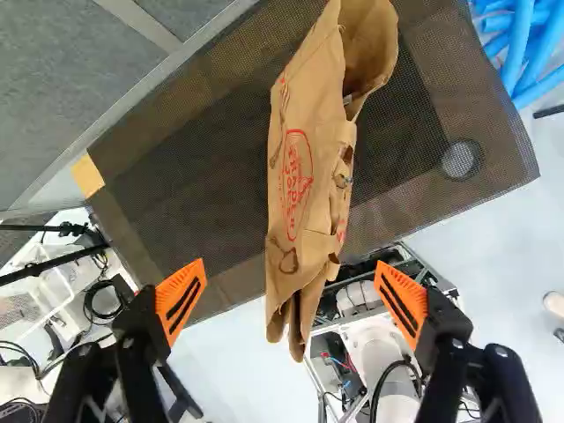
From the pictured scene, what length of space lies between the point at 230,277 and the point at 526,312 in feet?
5.265

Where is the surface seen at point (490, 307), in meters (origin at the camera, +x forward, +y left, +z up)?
(1.141, -1.118, -0.485)

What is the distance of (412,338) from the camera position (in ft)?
0.407

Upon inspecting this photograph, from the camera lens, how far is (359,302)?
0.751 m

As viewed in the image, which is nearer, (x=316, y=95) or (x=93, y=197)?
(x=316, y=95)

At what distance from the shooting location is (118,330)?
103 millimetres

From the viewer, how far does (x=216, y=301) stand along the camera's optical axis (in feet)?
2.160

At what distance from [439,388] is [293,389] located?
180.5 cm

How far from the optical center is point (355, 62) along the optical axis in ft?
0.820

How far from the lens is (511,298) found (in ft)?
3.649

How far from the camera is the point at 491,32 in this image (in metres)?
0.848

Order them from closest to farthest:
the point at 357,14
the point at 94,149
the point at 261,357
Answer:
the point at 357,14
the point at 94,149
the point at 261,357

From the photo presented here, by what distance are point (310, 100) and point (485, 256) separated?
4.431 feet

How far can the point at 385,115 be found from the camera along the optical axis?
0.469 metres

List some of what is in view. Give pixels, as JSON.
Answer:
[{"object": "bag", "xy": [300, 193]}]

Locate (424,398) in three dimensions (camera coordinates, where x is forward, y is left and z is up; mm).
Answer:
(82, -54, -71)

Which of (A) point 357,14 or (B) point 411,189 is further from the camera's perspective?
(B) point 411,189

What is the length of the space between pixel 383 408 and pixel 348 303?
1.061 feet
